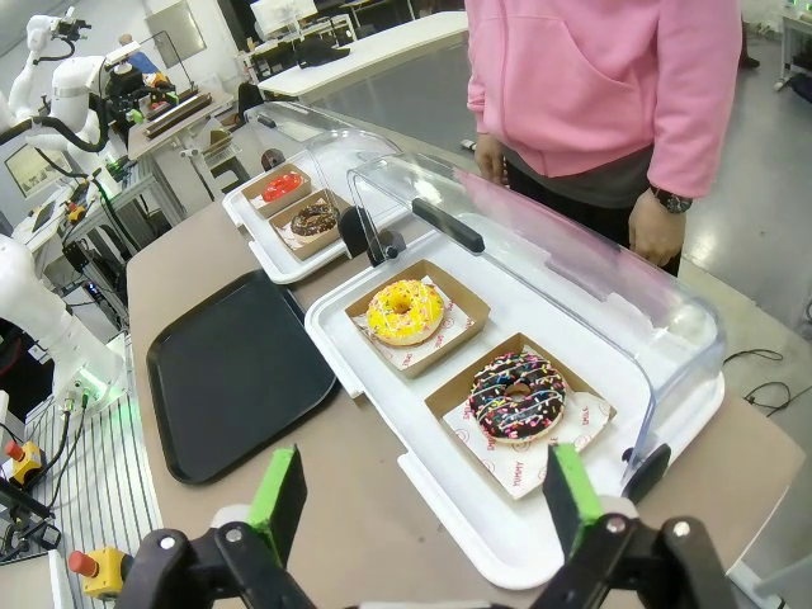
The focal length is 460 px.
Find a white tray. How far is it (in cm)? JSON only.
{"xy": [505, 536], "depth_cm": 36.2}
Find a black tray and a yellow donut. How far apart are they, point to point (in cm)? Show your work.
Black tray: pixel (237, 371), depth ≈ 61.0 cm
Yellow donut: pixel (404, 314), depth ≈ 56.1 cm
Gap in the image plane ≈ 24.7 cm
Depth gap = 61.0 − 56.1 = 4.9 cm
Total distance = √(gap in the image plane² + depth gap²) = √(24.7² + 4.9²) = 25.2 cm
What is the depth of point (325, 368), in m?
0.566
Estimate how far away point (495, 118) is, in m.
0.634
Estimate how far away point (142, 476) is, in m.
0.698
